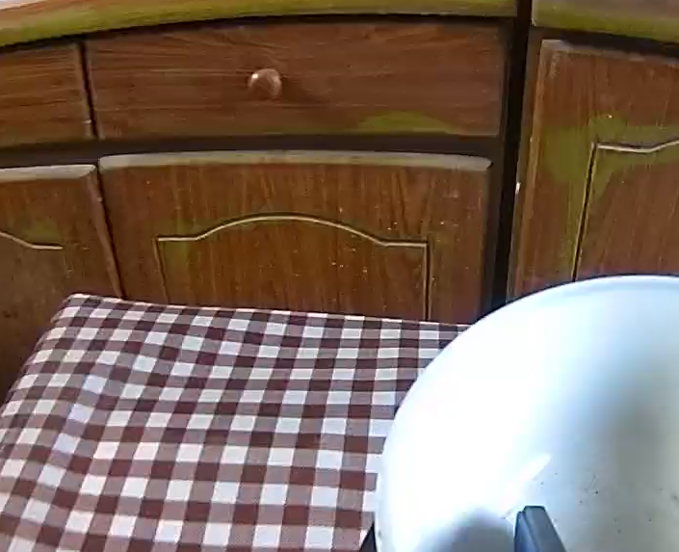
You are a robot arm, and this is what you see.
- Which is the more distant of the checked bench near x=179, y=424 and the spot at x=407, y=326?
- Probably the spot at x=407, y=326.
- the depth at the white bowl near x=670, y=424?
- Estimated at 164 millimeters.
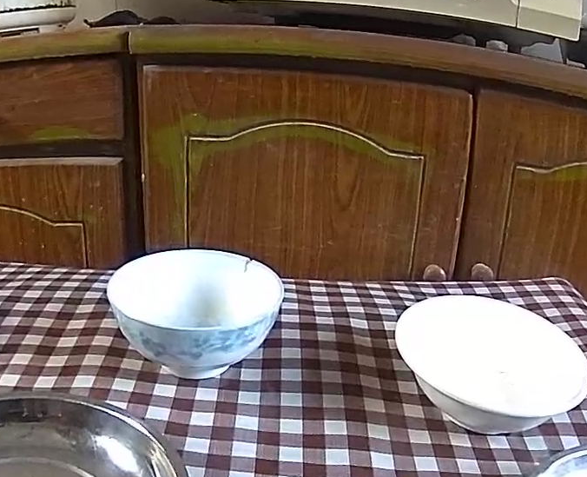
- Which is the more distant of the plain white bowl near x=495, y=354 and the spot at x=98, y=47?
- Probably the spot at x=98, y=47.
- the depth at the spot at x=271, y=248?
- Estimated at 775 millimeters.
